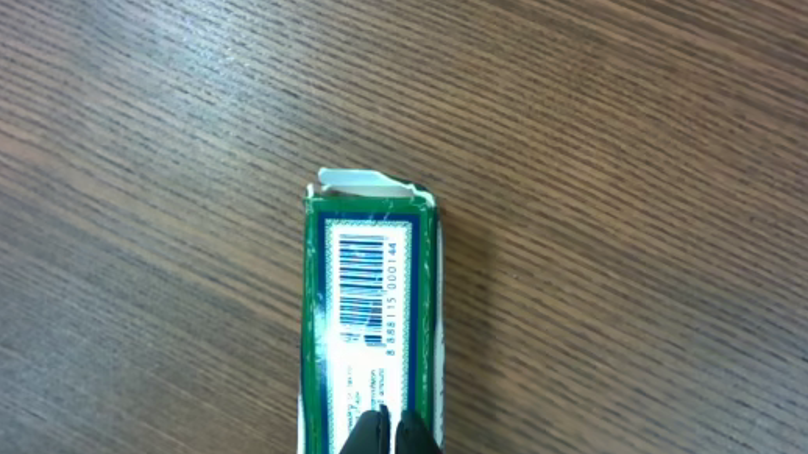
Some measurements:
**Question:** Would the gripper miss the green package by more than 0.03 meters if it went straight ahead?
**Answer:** no

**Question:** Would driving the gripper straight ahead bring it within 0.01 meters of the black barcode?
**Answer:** no

